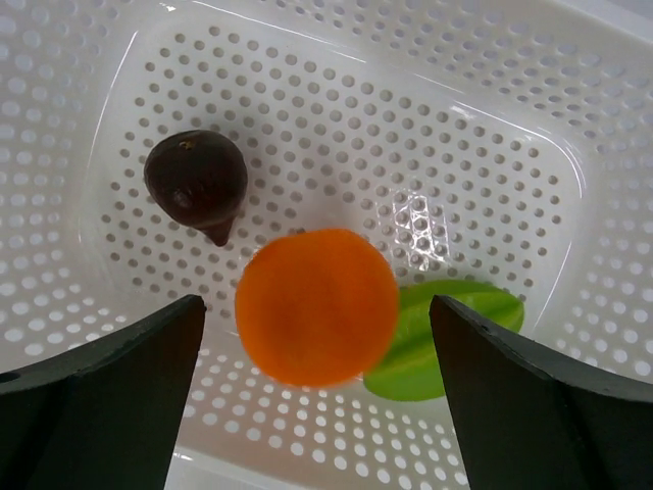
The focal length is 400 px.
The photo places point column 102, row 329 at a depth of 0.228 m.
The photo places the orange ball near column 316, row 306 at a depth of 0.183 m.
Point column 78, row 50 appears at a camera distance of 0.207 m.
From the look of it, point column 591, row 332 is 0.224 m from the camera.
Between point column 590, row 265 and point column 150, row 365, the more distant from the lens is point column 590, row 265.
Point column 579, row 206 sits 0.241 m from the camera.
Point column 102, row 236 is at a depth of 0.249 m.
